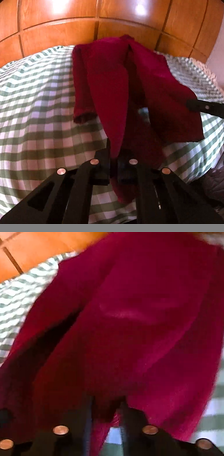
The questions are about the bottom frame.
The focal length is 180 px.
1. What's the camera depth reading for the spot at (x=217, y=282) (centimeters)? Round it. Spell it out.
twenty-one centimetres
2. quick q: the spot at (x=189, y=377) farther from cam than the spot at (x=193, y=450)? True or false?
true
3. which of the spot at (x=203, y=318) and the spot at (x=35, y=254) does the camera see from farther away
the spot at (x=35, y=254)
4. Which is the far one, the spot at (x=195, y=372) or the spot at (x=150, y=271)?
the spot at (x=150, y=271)
5. For the log: distance between the spot at (x=150, y=271) and the spot at (x=195, y=372) (centimeters)? Round it. Spell it out.
fourteen centimetres
